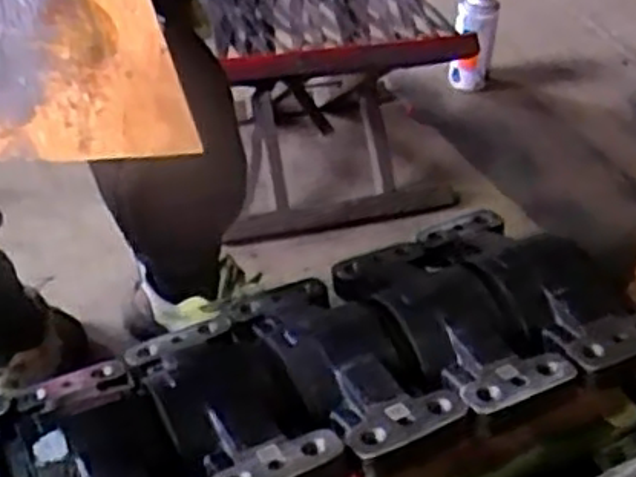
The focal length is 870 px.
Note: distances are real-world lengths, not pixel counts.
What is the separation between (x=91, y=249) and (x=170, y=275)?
0.195 m

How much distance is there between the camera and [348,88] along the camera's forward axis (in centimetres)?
113.6

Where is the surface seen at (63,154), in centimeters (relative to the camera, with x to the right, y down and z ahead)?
(-11.1, -3.7, 38.7)

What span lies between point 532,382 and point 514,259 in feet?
0.426

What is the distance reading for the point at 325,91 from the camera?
1147 millimetres

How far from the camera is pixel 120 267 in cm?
99.3

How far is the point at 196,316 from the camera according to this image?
840mm

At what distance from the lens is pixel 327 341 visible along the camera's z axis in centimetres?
60.3

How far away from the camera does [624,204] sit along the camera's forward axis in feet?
3.733

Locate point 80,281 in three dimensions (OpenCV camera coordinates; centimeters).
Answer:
(-26.1, 4.7, 98.1)

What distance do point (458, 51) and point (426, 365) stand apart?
1.423 feet

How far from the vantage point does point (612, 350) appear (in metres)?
0.619

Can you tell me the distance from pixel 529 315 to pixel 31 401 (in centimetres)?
37.8

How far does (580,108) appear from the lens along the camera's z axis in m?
1.346

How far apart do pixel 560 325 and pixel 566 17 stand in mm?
1078

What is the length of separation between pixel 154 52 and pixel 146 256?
18.38 inches

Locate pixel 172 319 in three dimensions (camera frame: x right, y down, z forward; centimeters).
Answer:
(-13.9, 7.8, 85.2)

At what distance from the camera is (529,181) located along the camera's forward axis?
1.196 m
